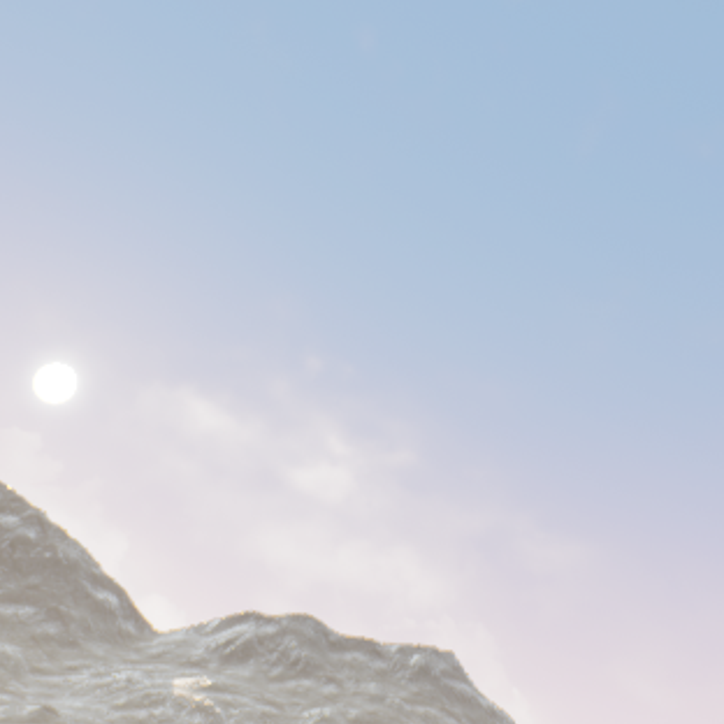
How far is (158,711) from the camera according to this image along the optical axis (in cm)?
7921

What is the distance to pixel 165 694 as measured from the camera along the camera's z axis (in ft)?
272

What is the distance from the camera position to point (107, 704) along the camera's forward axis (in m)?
78.5

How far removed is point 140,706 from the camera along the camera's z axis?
261ft

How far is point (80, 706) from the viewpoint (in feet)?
251
